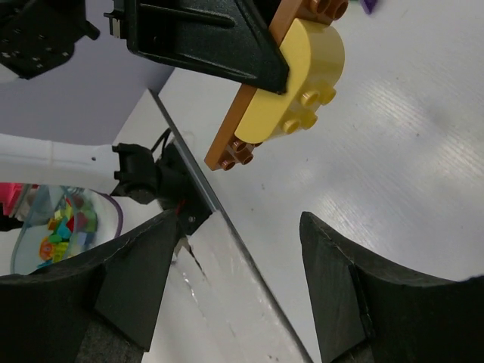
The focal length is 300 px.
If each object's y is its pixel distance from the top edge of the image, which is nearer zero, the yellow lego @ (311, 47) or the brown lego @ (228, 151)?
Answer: the yellow lego
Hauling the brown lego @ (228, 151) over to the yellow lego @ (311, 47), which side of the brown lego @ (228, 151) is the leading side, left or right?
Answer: right
